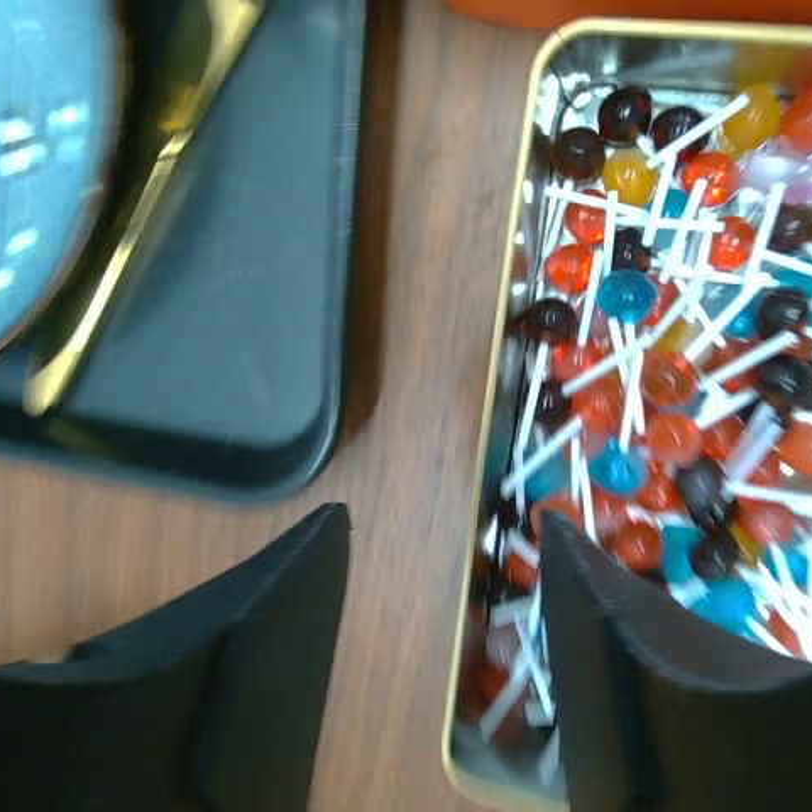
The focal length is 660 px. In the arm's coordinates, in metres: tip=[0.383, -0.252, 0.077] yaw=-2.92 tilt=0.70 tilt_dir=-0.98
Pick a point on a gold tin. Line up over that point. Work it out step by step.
Gold tin: pixel (684, 58)
Where the gripper would land: (475, 486)
Offset right in the picture ≈ 0.046 m
Offset up in the picture ≈ 0.102 m
Picture right, in the arm's axes = (cos(yaw), sin(yaw)) = (cos(-2.92), sin(-2.92)) = (-0.976, -0.220)
Picture up, in the arm's axes = (-sin(yaw), cos(yaw)) = (0.220, -0.976)
Move = offset right · picture right + offset up · picture up = 0.046 · (-0.976, -0.220) + 0.102 · (0.220, -0.976) = (-0.022, -0.110) m
Goal = tip + move = (0.383, -0.252) + (-0.022, -0.110) = (0.361, -0.362) m
Distance to move = √((-0.022)² + (-0.110)²) = 0.112 m
Lined up before the move (within 0.02 m)? 0.112 ≥ 0.02, so no
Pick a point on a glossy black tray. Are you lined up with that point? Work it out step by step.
Glossy black tray: pixel (207, 393)
Where the gripper would land: (475, 486)
Offset right in the picture ≈ -0.104 m
Offset up in the picture ≈ 0.014 m
Picture right, in the arm's axes = (cos(yaw), sin(yaw)) = (cos(-2.92), sin(-2.92)) = (-0.976, -0.220)
Picture up, in the arm's axes = (-sin(yaw), cos(yaw)) = (0.220, -0.976)
Move = offset right · picture right + offset up · picture up = -0.104 · (-0.976, -0.220) + 0.014 · (0.220, -0.976) = (0.105, 0.009) m
Goal = tip + move = (0.383, -0.252) + (0.105, 0.009) = (0.488, -0.243) m
Distance to move = √(0.105² + 0.009²) = 0.105 m
Lined up (within 0.02 m)? 0.105 ≥ 0.02, so no
